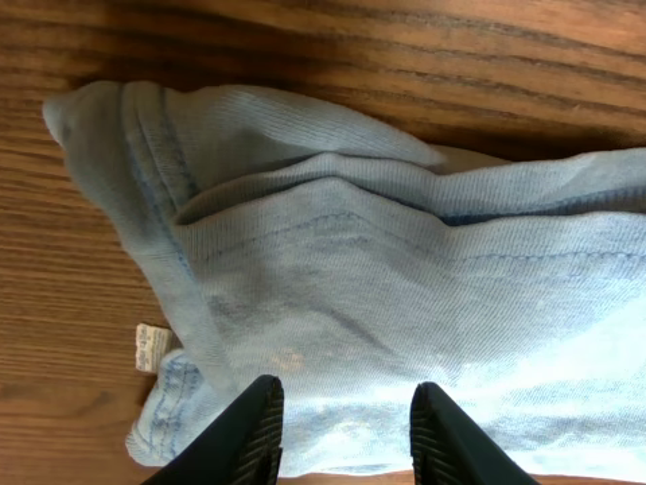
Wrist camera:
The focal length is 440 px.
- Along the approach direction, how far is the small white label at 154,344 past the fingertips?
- 2.1 inches
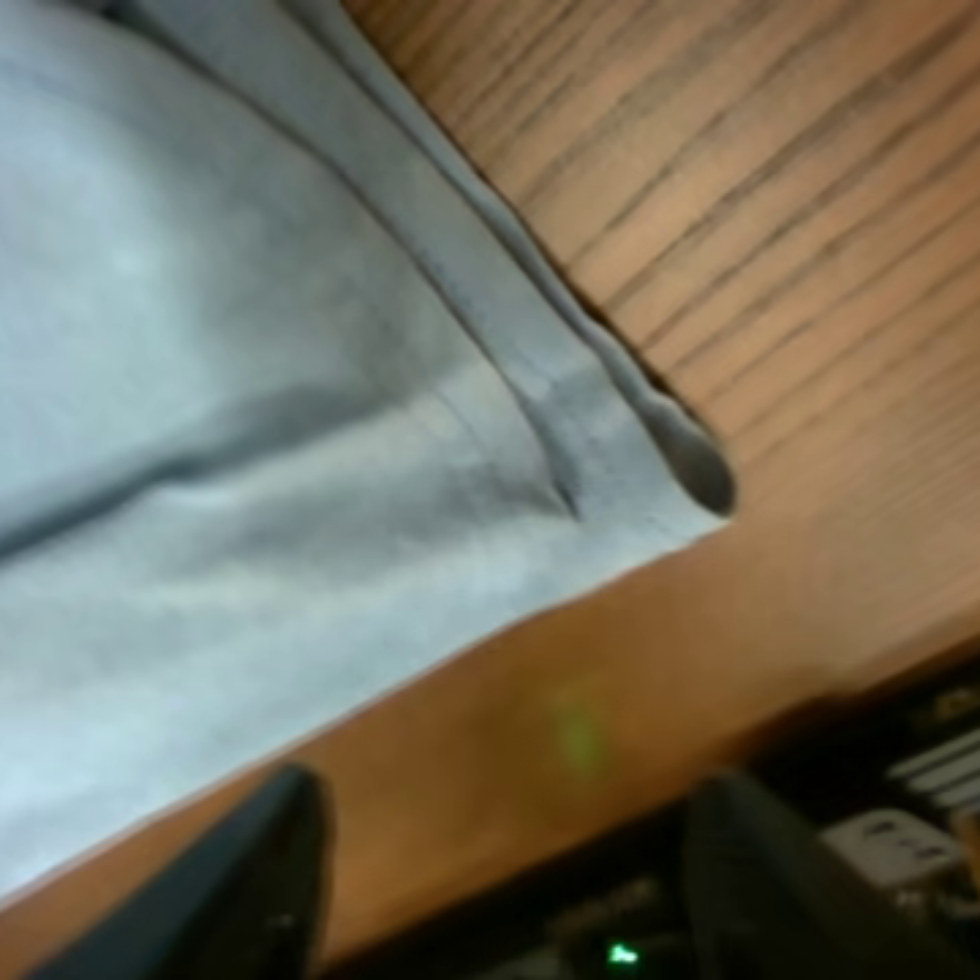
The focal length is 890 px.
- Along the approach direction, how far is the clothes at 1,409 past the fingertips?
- 2.4 inches
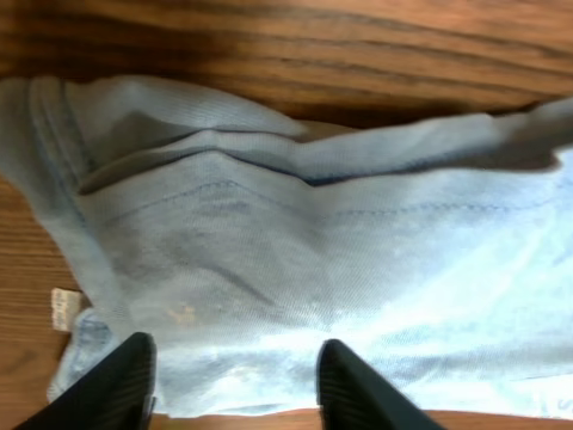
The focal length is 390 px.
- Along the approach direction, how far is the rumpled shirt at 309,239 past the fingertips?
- 1.6 inches
